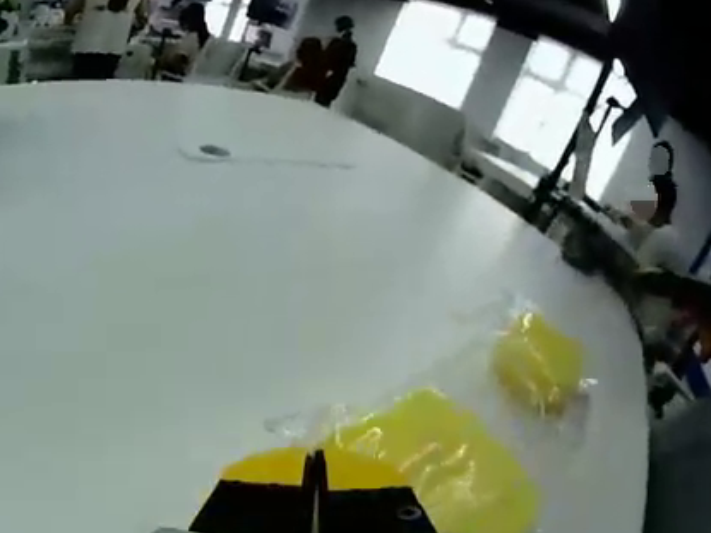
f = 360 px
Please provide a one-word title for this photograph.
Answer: Workspace
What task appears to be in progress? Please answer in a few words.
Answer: Handling plastic-wrapped yellow items
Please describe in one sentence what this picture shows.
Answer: A dark gripper is positioned over a white tabletop holding yellow items in clear plastic wrapping, with people and bright windows in the background of the room.
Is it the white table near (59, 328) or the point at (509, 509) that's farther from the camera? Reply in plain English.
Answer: Of the white table near (59, 328) and the point at (509, 509), the more distant from the viewpoint is the white table near (59, 328).
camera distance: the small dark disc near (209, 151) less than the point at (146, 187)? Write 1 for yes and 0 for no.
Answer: 0
